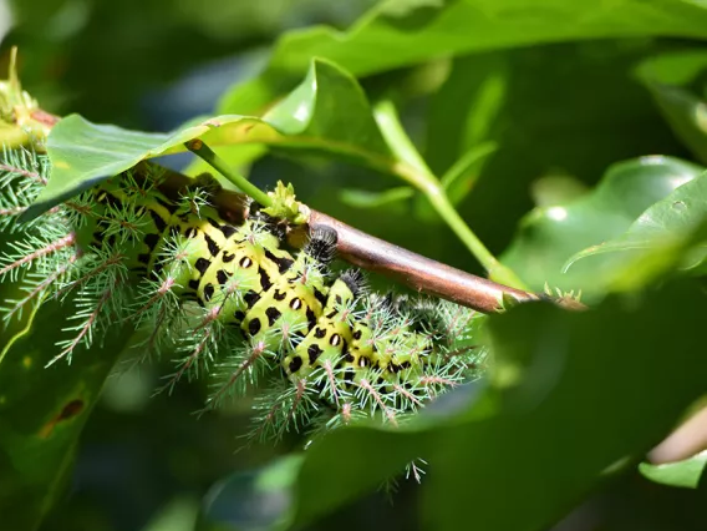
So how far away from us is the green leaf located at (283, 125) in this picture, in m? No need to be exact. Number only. 0.24
